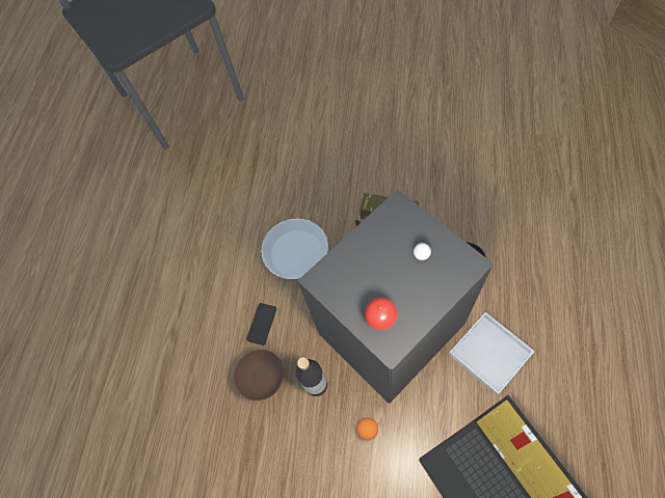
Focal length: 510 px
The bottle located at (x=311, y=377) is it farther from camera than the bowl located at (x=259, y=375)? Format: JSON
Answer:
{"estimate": false}
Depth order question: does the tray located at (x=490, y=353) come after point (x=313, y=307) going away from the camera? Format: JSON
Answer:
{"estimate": true}
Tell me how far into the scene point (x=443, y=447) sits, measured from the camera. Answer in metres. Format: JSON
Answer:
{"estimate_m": 1.53}
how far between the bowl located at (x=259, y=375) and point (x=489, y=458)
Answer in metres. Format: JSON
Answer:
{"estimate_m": 0.75}
